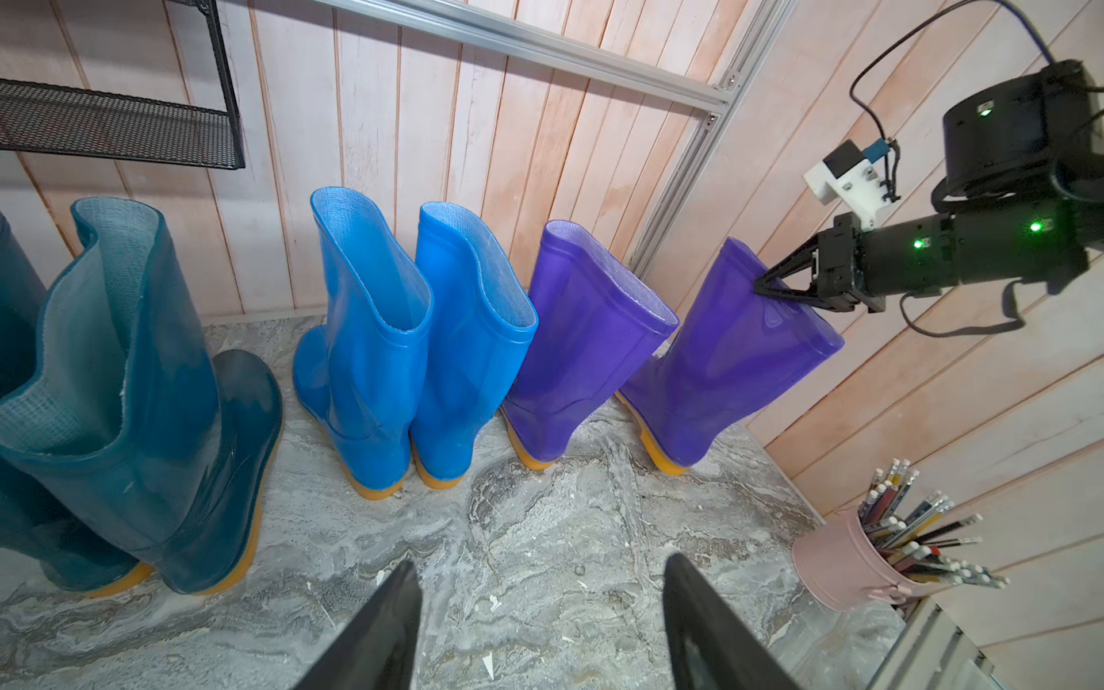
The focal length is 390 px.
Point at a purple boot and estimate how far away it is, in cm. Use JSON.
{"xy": [749, 343], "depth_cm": 43.7}
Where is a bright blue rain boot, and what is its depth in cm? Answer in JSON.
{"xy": [485, 314], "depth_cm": 28.6}
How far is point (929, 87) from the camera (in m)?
0.506
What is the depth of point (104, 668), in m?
0.291
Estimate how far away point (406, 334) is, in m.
0.246
